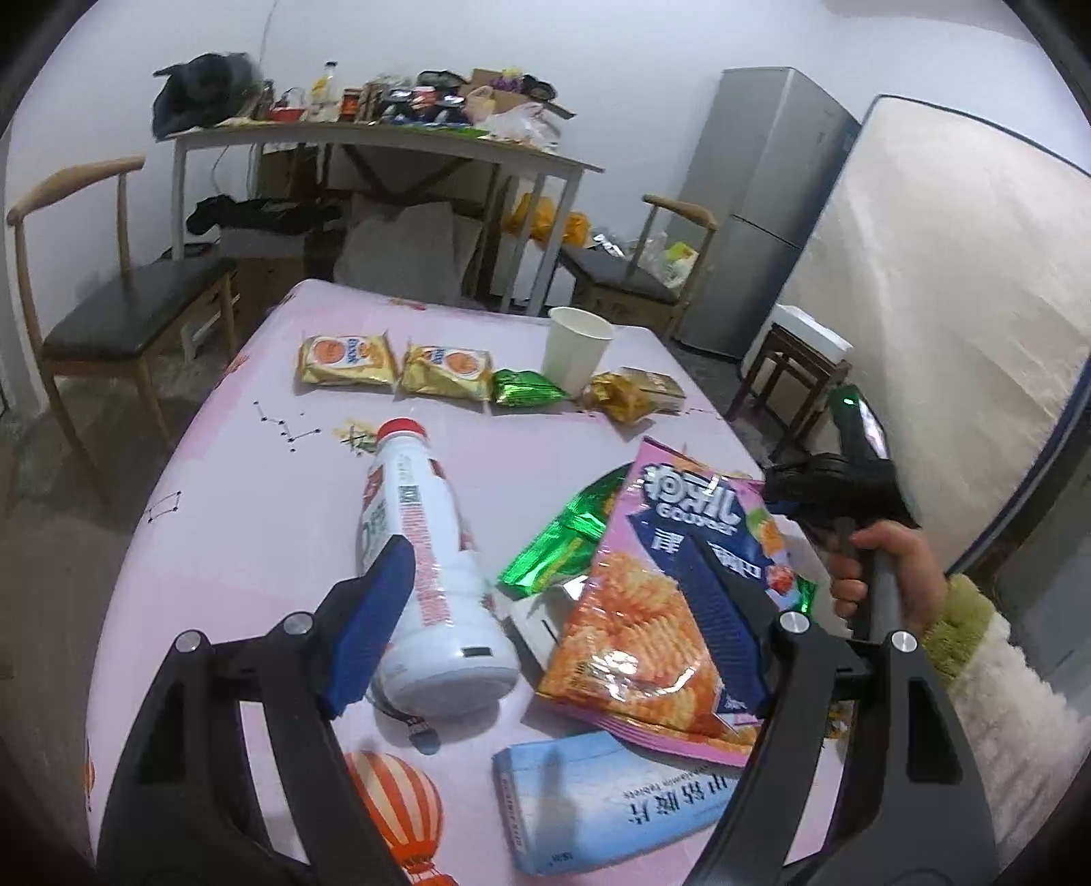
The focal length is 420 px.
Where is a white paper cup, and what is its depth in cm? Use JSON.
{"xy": [575, 346], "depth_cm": 41.1}
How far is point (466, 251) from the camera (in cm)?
146.1
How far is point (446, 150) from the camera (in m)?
0.78
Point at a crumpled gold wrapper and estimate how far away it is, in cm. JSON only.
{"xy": [614, 399], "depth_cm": 44.4}
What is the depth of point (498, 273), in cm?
176.8
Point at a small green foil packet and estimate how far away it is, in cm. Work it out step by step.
Location: (525, 389)
Edge pixels: (492, 389), (560, 389)
Size in pixels = 560 − 492 = 68 px
Physical size ≈ 7.0 cm
Distance from the camera = focal length × physical size / size in pixels = 420 × 7.0 / 68 = 43.2 cm
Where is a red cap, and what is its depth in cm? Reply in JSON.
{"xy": [401, 426], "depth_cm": 27.8}
